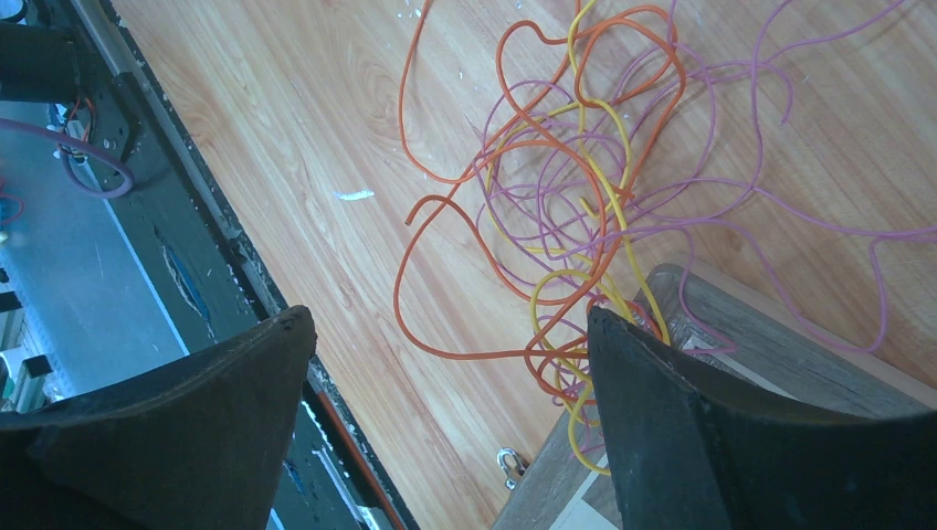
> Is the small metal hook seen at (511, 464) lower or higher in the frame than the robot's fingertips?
lower
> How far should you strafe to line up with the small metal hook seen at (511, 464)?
3.2 centimetres to the right
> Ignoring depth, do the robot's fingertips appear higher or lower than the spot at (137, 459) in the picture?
higher
